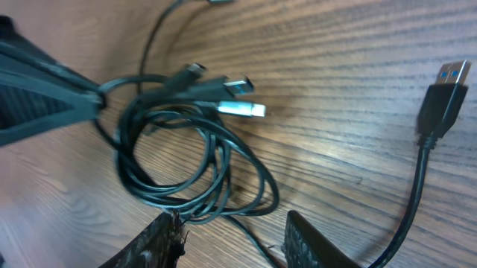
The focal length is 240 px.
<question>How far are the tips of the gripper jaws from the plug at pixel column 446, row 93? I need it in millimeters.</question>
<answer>129 mm</answer>
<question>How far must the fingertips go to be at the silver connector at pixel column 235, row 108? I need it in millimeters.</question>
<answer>71 mm</answer>
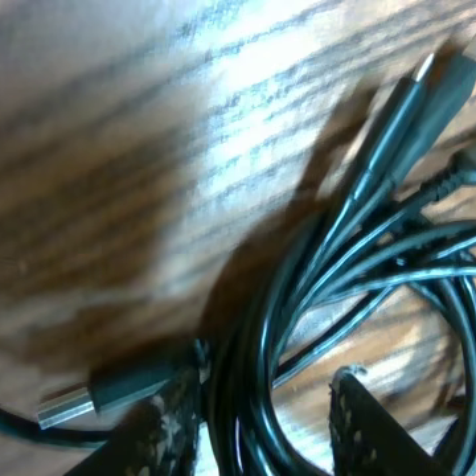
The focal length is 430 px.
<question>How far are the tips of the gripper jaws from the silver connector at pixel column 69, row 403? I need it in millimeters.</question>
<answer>60 mm</answer>
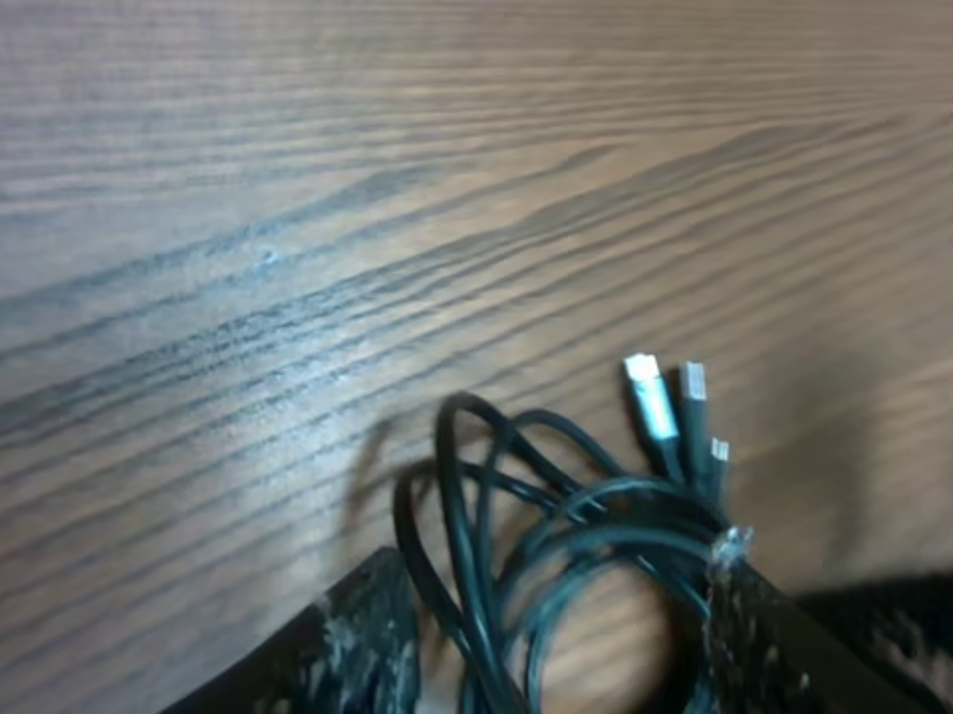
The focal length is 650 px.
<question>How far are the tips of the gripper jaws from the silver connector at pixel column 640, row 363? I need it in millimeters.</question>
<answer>129 mm</answer>
